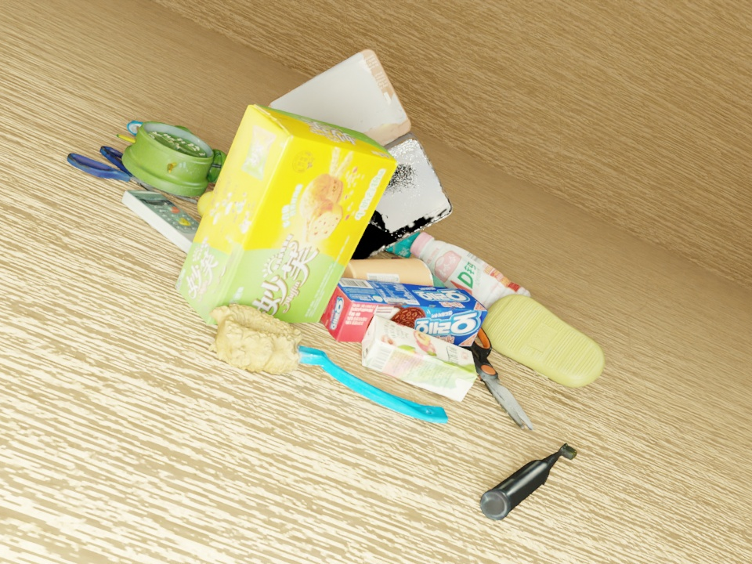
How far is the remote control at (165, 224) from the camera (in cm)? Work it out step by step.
Edge pixels: (125, 191), (191, 243)
True size parallel to the image plane: about 10.0 cm
Size in the image = sqrt((191 - 125)^2 + (243 - 191)^2) = 84 px
Focal length: about 720 px
Depth = focal length * true size / size in the image = 720 * 10.0 / 84 = 85.7 cm
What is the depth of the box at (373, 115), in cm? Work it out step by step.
Edge pixels: (319, 74), (408, 236)
True size parallel to the image plane: about 26.7 cm
Size in the image = sqrt((408 - 319)^2 + (236 - 74)^2) = 185 px
Depth = focal length * true size / size in the image = 720 * 26.7 / 185 = 103.9 cm
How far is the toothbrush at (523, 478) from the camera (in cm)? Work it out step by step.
Edge pixels: (484, 514), (566, 443)
True size parallel to the image plane: about 10.5 cm
Size in the image = sqrt((566 - 484)^2 + (514 - 443)^2) = 108 px
Depth = focal length * true size / size in the image = 720 * 10.5 / 108 = 70.0 cm
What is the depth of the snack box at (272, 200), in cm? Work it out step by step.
Edge pixels: (291, 114), (208, 320)
True size parallel to the image plane: about 22.5 cm
Size in the image = sqrt((291 - 208)^2 + (320 - 114)^2) = 222 px
Depth = focal length * true size / size in the image = 720 * 22.5 / 222 = 73.0 cm
